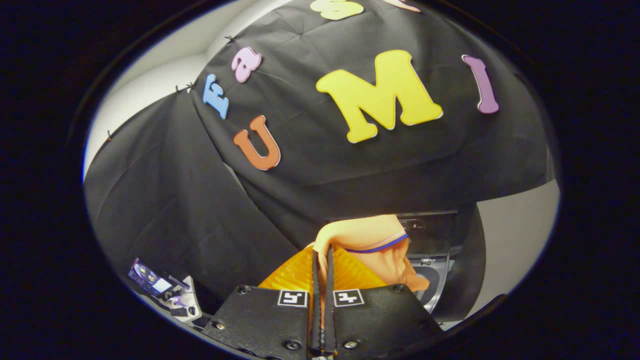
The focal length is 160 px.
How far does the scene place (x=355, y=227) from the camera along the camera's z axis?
0.465ft

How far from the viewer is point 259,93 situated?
1.936 ft

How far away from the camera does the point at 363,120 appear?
51.3 centimetres

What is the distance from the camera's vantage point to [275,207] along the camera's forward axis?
1.030 m

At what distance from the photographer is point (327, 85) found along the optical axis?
18.57 inches

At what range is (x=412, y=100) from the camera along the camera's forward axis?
1.302 feet

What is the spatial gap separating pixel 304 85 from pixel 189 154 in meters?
0.852

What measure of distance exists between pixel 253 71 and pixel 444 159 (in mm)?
940

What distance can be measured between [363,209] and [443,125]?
1.878ft

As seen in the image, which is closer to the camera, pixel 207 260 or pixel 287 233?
pixel 207 260

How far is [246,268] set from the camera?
863 millimetres

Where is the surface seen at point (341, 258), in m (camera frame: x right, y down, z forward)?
(0.013, 0.071, 0.116)

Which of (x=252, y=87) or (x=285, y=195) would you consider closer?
(x=252, y=87)

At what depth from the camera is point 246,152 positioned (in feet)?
2.717

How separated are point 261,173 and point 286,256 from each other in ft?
2.476

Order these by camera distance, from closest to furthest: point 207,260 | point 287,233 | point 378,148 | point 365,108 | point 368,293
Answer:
point 368,293 < point 365,108 < point 378,148 < point 207,260 < point 287,233

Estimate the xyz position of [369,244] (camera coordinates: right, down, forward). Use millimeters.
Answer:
(41, 67, 134)
